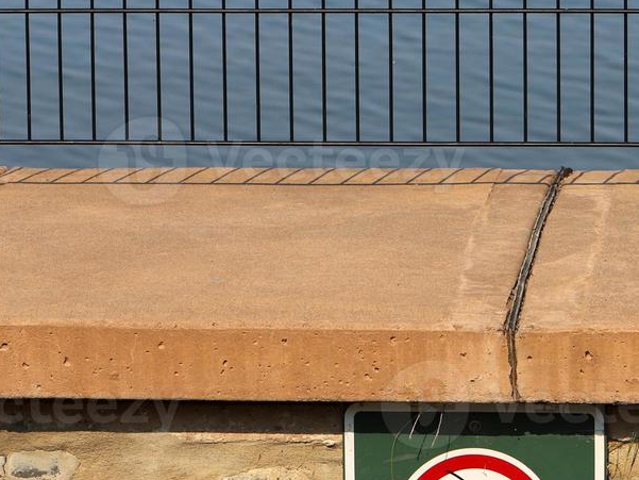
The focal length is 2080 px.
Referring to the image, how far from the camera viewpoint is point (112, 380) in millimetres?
4689

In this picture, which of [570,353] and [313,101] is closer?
[570,353]

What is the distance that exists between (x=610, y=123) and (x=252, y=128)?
10.9ft

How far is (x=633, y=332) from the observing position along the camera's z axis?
4.48 metres

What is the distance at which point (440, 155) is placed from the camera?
14363 millimetres

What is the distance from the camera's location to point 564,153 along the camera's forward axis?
17.5 metres

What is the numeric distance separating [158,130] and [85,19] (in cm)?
1471

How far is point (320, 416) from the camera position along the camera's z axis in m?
4.77

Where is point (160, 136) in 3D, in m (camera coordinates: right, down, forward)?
(-0.46, -0.30, 6.09)

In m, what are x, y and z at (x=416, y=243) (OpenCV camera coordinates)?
(0.25, 0.01, 5.30)

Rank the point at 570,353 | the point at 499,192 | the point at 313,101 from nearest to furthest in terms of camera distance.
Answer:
the point at 570,353, the point at 499,192, the point at 313,101

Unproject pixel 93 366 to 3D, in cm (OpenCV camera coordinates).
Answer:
(-50, 28, 469)

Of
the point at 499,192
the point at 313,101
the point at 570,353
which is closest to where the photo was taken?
the point at 570,353

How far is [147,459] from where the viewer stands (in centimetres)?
487

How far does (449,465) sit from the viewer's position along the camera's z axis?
15.6ft

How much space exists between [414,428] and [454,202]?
1145 millimetres

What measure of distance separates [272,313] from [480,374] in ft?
1.63

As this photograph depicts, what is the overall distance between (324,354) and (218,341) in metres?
0.24

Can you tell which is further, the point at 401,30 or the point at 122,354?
the point at 401,30

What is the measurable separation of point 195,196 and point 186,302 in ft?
3.84

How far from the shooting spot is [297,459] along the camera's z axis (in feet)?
15.8

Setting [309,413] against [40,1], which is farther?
[40,1]

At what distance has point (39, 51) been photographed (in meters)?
20.0
